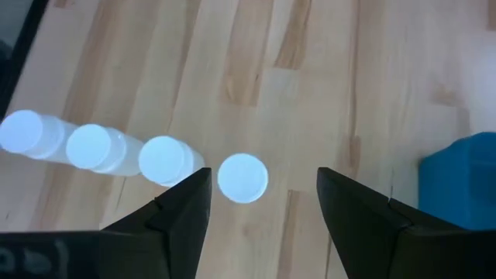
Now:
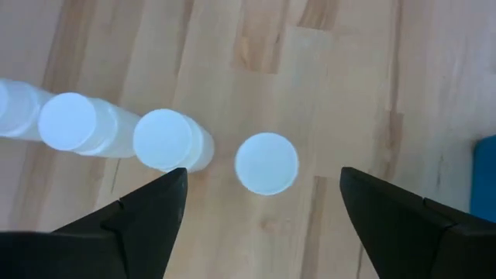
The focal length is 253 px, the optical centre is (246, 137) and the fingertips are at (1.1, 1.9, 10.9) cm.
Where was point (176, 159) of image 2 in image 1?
[172, 175]
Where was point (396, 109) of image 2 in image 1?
[354, 133]
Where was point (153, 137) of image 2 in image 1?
[155, 158]
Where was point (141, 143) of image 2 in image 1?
[146, 163]
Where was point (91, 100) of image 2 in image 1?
[107, 130]
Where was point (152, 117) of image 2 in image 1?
[154, 143]
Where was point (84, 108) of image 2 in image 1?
[101, 136]
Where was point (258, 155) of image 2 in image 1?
[236, 171]
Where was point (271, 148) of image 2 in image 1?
[244, 165]
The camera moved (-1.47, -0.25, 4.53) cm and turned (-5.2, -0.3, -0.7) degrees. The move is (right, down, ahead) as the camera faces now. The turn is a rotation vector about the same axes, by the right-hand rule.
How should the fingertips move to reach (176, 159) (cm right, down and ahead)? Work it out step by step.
Same point in image 1: (172, 175)
Lens distortion: small
Corrected for the turn = (172, 175) rotated by (5.2, 0.3, 0.7) degrees = (174, 151)
Parallax in y = 151 - 159 = -8 px, too small to triangulate
Estimated depth ≈ 14.6 cm
Right of the camera = (x - centre x) · depth / focal length = (176 - 246) · 14.6 / 253 = -4.0 cm
Down from the camera = (y - centre y) · depth / focal length = (159 - 137) · 14.6 / 253 = 1.3 cm
Offset = (right, down, depth) - fingertips = (-4.0, 1.3, 14.6) - (1.1, 1.9, 10.9) = (-5.1, -0.6, 3.7) cm
Between the fingers? no
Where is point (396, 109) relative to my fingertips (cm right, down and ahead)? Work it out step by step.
Same point in image 1: (354, 133)
Lens distortion: small
Corrected for the turn = (354, 133) rotated by (5.2, 0.3, 0.7) degrees = (356, 111)
Parallax in x = 356 - 396 = -40 px
Pixels from centre = 356 - 246 = 110 px
Depth = (focal length · move right - pixels from centre · move ahead) / parallax = (253 · (-1.47) - 110 · 4.53) / (-40) = (-371.91 - 498.3) / (-40) = -870.21 / (-40) = 21.8 cm
Right of the camera = (x - centre x) · depth / focal length = (396 - 246) · 21.8 / 253 = 12.9 cm
Down from the camera = (y - centre y) · depth / focal length = (109 - 137) · 21.8 / 253 = -2.4 cm
Offset = (right, down, depth) - fingertips = (12.9, -2.4, 21.8) - (1.1, 1.9, 10.9) = (11.8, -4.3, 10.9) cm
Between the fingers? no
